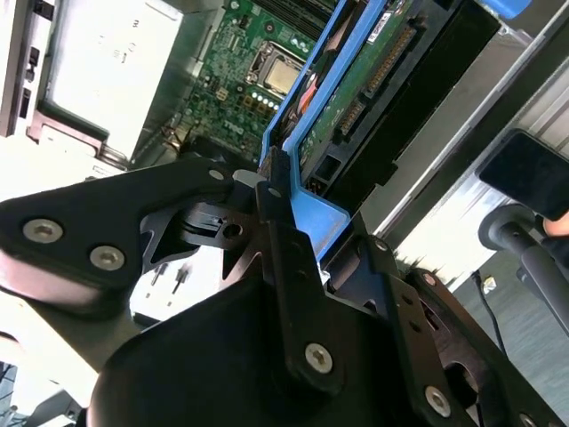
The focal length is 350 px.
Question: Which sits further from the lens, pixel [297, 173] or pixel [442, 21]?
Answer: pixel [297, 173]

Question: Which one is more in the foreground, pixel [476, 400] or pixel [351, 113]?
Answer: pixel [476, 400]

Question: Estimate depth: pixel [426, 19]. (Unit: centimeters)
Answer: 11.2 centimetres

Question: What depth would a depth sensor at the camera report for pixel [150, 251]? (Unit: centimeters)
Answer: 9.3 centimetres

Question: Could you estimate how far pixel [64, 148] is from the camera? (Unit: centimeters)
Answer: 29.5 centimetres

